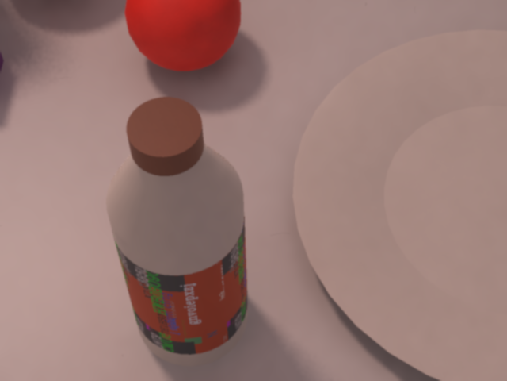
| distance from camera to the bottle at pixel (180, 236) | 15.1 inches |
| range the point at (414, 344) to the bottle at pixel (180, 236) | 6.2 inches |
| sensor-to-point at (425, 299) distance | 19.5 inches |
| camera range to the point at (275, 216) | 21.1 inches |
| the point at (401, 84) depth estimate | 22.6 inches |
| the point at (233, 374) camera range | 18.9 inches |
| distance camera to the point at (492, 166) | 21.6 inches |
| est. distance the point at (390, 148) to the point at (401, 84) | 1.8 inches |
